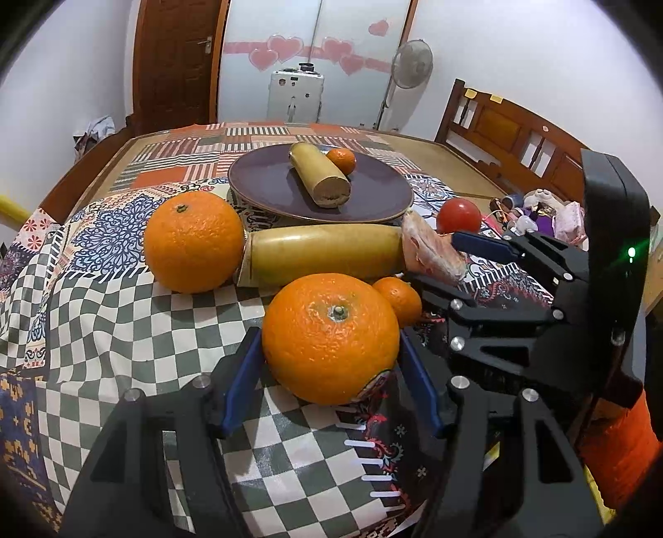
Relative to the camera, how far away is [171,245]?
0.381 ft

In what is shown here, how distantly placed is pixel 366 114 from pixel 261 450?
96.10 inches

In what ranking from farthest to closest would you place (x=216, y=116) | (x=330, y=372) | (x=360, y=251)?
(x=216, y=116) > (x=360, y=251) > (x=330, y=372)

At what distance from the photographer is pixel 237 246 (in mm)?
142

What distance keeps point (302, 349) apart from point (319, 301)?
2.1 centimetres

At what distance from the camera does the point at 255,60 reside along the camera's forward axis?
55.09 inches

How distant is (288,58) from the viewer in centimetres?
145.9

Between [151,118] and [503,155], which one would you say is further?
[151,118]

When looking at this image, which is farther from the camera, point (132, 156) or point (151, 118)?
point (151, 118)

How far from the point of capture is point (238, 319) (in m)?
0.142

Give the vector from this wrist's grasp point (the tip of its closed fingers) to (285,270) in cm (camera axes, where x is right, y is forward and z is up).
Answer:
(-2.7, 1.6, 3.3)

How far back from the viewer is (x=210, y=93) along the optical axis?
1.435 meters

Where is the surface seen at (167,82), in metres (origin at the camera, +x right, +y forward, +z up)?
(-1.579, 1.557, 1.775)

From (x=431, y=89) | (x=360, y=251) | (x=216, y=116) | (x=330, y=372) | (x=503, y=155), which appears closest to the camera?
(x=330, y=372)

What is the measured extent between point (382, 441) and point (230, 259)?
0.127m

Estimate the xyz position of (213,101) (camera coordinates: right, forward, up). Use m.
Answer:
(-0.912, 1.492, 1.269)

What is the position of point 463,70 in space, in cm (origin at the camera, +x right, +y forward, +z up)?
(89.0, 115.8, 133.0)

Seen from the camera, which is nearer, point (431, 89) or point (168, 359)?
point (168, 359)

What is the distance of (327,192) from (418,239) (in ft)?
0.332

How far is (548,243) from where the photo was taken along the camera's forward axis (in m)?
0.143

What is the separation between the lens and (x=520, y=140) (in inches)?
38.16

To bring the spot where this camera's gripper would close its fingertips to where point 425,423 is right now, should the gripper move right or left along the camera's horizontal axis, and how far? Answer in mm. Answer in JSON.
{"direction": "right", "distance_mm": 31}

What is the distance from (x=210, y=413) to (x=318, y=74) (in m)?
1.880

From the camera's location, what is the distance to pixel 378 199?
258mm

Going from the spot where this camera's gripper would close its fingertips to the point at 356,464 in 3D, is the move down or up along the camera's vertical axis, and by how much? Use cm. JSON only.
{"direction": "down", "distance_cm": 5.7}

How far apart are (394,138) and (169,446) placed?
1547mm

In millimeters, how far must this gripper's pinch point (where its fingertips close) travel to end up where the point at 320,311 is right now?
37
